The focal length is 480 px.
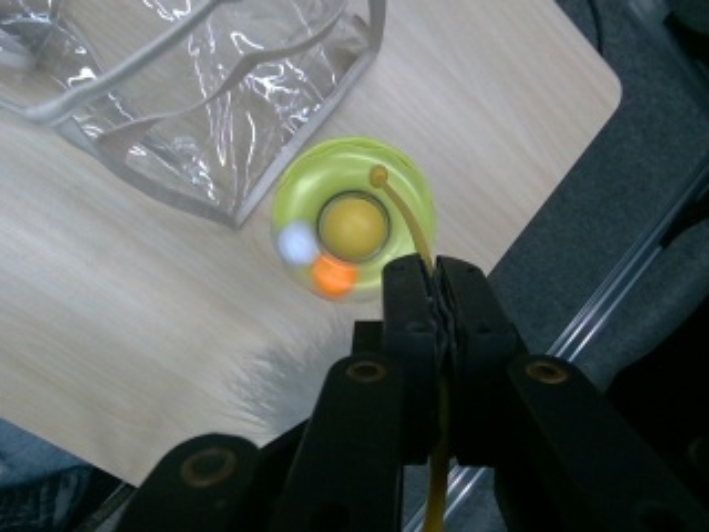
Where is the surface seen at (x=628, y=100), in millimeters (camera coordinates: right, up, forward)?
(698, 421, 1176)

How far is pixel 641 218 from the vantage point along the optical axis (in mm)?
1239

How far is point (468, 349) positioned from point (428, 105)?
0.404 meters

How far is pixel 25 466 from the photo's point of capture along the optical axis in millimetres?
452

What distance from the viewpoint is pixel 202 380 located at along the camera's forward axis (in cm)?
44.6

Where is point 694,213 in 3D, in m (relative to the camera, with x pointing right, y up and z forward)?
(0.886, 0.136, 1.190)

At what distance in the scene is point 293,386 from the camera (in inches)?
18.22

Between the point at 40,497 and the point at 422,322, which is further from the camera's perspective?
the point at 40,497

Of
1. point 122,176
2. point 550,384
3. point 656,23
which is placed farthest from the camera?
point 656,23

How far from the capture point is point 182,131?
405 millimetres

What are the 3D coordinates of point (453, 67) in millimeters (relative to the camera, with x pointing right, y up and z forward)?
(92, 184, 441)

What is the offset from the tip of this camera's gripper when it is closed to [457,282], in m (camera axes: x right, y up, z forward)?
(0.005, 0.003, -0.014)

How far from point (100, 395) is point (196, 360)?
0.084 m

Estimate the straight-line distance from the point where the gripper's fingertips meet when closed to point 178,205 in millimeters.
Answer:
264

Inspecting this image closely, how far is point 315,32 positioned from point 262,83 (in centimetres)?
6.3

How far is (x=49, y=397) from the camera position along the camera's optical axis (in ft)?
1.391

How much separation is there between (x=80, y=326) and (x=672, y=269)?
141.4cm

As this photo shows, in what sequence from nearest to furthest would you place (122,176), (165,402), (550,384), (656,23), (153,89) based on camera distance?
(550,384), (122,176), (153,89), (165,402), (656,23)

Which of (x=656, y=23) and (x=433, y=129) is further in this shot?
(x=656, y=23)

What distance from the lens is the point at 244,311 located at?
17.42 inches

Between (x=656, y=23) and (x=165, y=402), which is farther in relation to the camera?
(x=656, y=23)

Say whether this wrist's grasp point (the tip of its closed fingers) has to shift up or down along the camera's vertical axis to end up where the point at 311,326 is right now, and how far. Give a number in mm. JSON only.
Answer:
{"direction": "down", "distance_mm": 51}

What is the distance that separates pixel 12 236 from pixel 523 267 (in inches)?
42.25

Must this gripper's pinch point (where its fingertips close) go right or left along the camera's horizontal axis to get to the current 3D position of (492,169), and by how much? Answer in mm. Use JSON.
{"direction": "right", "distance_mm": 120}

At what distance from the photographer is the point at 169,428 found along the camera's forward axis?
0.447m

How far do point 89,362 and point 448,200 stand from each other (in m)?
0.350

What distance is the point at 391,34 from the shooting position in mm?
426
